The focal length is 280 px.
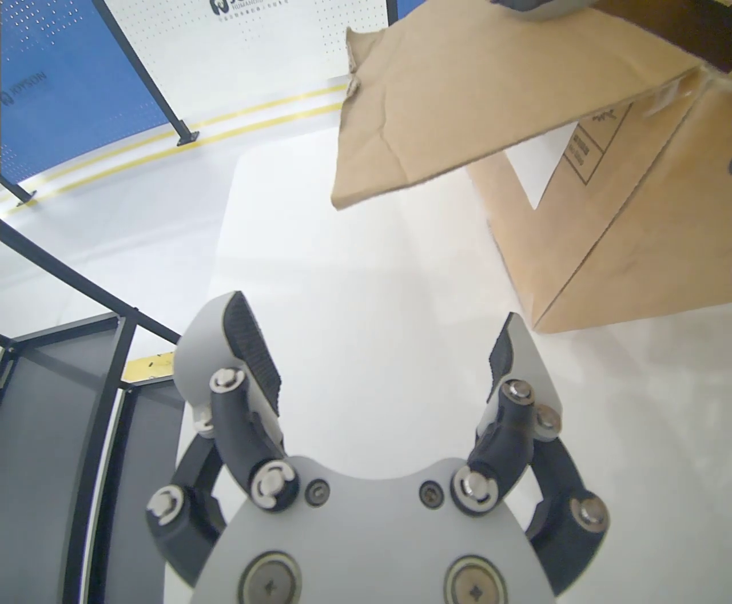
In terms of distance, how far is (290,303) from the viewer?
23.9 centimetres

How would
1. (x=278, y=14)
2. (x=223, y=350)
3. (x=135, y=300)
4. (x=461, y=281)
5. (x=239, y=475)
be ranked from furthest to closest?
(x=278, y=14)
(x=135, y=300)
(x=461, y=281)
(x=223, y=350)
(x=239, y=475)

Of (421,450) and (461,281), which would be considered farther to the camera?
(461,281)

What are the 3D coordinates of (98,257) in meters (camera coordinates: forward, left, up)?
(1.394, 1.435, 0.251)

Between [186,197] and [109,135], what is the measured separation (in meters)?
1.364

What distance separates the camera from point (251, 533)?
5.1 centimetres

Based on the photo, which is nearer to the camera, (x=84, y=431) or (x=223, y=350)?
(x=223, y=350)

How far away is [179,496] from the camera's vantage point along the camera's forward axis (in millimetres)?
63

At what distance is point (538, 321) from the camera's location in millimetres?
179

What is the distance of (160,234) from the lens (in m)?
1.403

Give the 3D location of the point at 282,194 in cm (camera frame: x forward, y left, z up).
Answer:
(32.8, 9.9, 13.3)

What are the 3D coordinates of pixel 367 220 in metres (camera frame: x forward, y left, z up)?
(0.282, -0.004, 0.086)

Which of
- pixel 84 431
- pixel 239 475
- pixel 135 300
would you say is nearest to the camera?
pixel 239 475

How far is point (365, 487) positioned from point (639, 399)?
7.75 inches

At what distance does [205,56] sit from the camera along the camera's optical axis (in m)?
1.741

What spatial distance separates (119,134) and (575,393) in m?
3.164

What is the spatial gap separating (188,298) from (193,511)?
4.201 feet

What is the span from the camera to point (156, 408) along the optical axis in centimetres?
78.8

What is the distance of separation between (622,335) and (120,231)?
2.080 meters

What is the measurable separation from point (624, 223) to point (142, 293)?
155.3 cm

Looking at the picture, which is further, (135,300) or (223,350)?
(135,300)

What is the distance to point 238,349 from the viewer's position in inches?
3.46

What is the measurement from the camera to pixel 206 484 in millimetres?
74
